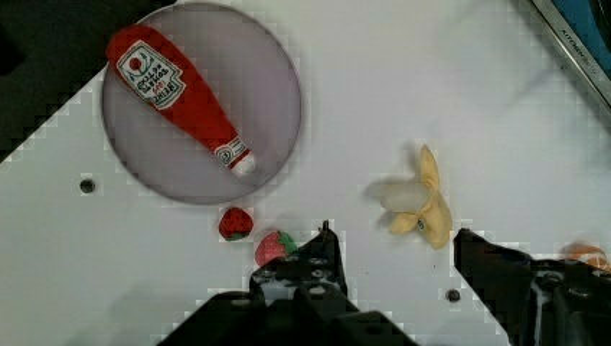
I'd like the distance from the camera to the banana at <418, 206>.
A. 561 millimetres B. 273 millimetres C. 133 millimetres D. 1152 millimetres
A

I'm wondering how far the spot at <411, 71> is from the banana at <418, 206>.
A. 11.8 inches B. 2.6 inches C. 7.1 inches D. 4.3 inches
C

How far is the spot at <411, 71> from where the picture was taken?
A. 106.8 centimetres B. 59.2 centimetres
B

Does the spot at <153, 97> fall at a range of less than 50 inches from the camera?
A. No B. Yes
B

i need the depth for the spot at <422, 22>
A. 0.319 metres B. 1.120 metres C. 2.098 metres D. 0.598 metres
D

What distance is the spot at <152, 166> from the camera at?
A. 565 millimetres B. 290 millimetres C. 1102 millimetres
A

